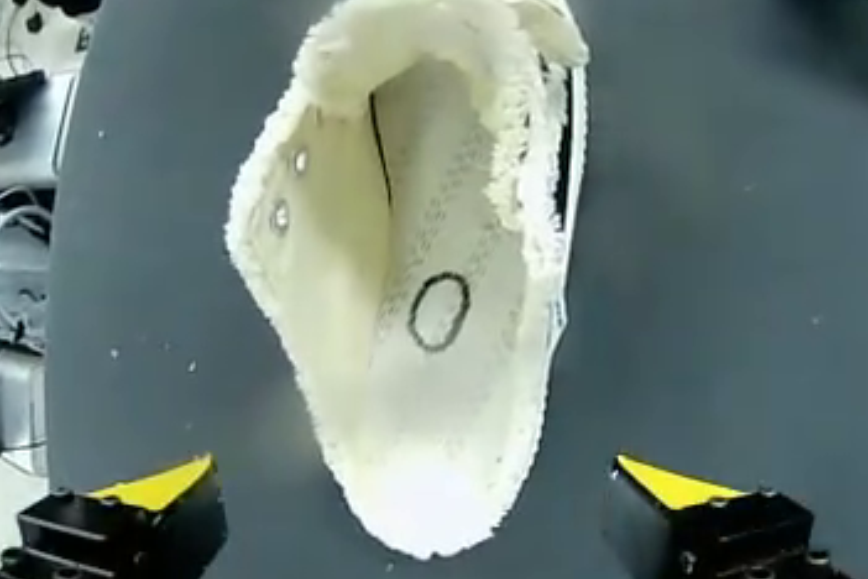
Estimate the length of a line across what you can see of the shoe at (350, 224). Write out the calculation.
Actual size ≈ 8.4 cm
Edges: (227, 211), (569, 249)
Size in pixels = sqrt((569 - 227)^2 + (249 - 211)^2) = 344 px
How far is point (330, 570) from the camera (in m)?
0.22
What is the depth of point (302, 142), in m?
0.14
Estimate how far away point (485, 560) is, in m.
0.21
